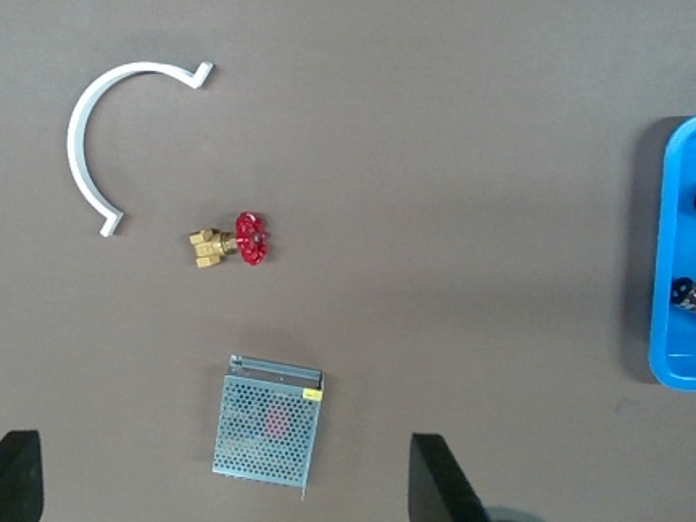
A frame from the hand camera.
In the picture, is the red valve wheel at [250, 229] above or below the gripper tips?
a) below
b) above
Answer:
b
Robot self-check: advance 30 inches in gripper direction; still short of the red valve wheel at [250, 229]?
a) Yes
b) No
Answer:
b
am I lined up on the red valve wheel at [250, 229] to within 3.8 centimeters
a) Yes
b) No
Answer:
a
